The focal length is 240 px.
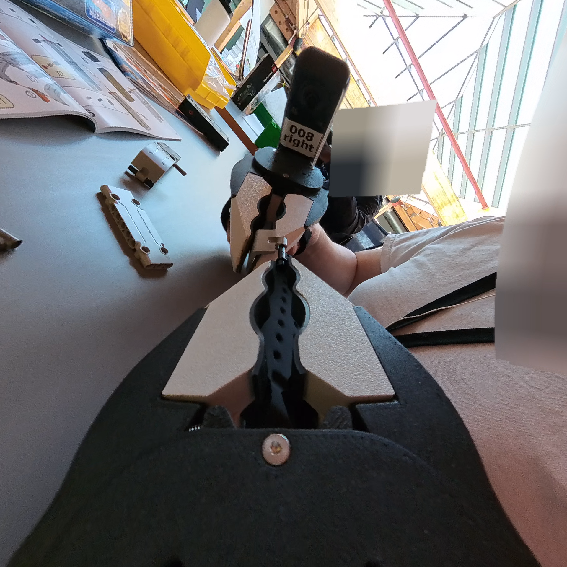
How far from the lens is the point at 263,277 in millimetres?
115

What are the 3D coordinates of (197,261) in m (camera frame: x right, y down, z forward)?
(-0.081, -0.021, 0.223)

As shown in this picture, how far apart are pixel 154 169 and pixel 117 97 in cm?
14.6

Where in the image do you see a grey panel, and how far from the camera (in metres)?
(135, 227), 0.174 metres

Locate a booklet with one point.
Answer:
(76,92)

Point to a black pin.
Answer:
[280,256]

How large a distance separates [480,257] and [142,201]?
375mm

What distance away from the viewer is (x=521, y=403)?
19.1cm

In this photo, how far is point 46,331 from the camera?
0.105 m

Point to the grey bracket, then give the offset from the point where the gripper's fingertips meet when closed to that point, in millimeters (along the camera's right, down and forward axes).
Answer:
[267, 241], offset (-11, -15, 12)

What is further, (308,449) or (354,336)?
(354,336)

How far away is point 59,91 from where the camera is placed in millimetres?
178

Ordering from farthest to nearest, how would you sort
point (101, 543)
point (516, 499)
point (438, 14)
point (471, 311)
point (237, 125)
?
1. point (438, 14)
2. point (237, 125)
3. point (471, 311)
4. point (516, 499)
5. point (101, 543)

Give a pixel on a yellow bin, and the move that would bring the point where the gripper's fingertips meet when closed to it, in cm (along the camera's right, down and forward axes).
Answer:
(172,46), offset (-23.5, -48.8, 35.1)

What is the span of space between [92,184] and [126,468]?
0.201 metres

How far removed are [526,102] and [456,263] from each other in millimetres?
7108

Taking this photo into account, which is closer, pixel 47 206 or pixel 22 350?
pixel 22 350

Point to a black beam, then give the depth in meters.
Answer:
[280,331], 0.227 meters

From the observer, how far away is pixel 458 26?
15.947 feet

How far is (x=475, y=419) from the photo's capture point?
196 millimetres

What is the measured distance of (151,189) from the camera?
0.233 m

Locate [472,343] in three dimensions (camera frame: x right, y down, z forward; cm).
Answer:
(18.9, 6.0, 23.8)

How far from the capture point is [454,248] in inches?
12.70
